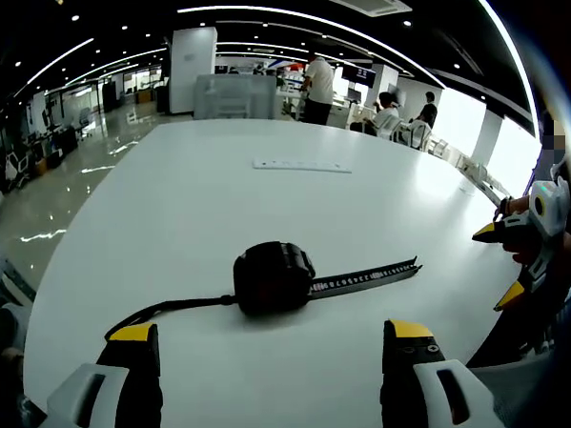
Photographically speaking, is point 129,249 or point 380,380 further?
point 129,249

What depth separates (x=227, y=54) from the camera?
4895 millimetres

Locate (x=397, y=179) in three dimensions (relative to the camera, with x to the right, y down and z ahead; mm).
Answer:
(392, -125, 631)

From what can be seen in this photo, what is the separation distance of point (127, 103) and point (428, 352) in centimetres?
691.0

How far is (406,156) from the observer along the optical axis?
0.95 metres

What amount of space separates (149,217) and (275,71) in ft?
22.91

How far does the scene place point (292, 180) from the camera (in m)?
0.48

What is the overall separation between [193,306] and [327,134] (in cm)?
91.0

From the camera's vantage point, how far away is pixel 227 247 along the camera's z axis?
0.959 ft

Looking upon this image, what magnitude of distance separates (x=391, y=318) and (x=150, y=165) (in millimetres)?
640

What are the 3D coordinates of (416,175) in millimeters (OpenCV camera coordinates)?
(558, -170, 729)

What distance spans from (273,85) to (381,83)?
572.0cm

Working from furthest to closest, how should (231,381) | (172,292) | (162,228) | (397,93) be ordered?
(397,93) > (162,228) > (172,292) > (231,381)

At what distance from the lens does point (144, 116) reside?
380.9 cm

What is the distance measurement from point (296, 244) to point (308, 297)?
0.10 metres

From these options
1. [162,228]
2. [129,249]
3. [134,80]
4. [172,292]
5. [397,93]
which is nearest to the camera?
[172,292]

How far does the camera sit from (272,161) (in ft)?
1.81

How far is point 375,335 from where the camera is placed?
0.686ft

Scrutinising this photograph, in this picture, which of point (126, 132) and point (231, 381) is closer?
point (231, 381)

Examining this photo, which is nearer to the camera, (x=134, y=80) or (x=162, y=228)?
(x=162, y=228)

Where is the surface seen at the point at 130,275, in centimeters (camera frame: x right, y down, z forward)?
(-22.1, 8.3, 21.7)

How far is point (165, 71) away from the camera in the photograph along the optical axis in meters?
3.94

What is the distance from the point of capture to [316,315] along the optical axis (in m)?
0.23
